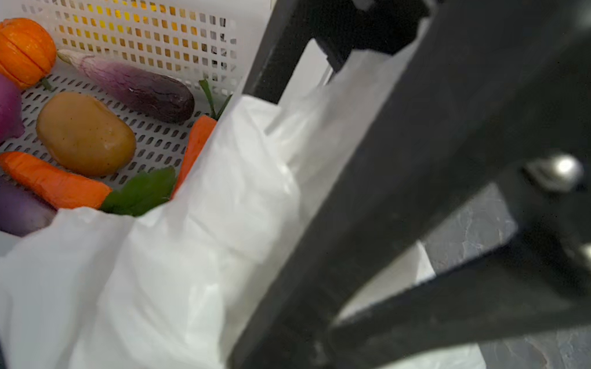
Tell me how far into the scene point (486,15) sits, measured from the camera. Round it. Spell it out.
=> Five centimetres.
How much distance separates the camera from point (288,274)? Round it. Spell it out.
=> Seven centimetres.
Camera distance of point (439,315)? Round it. Spell it out.
=> Seven centimetres.
depth from camera for point (148,98)
Round it. Spell it out.
=> Thirty-eight centimetres.
depth of point (588,152)
Round it. Spell it out.
=> Five centimetres.
how far away is point (165,2) from the camera in this shot
Round it. Spell it out.
=> Thirty-seven centimetres.
What's the range from the camera to point (97,37)? Round it. Spell it out.
=> Forty-two centimetres.
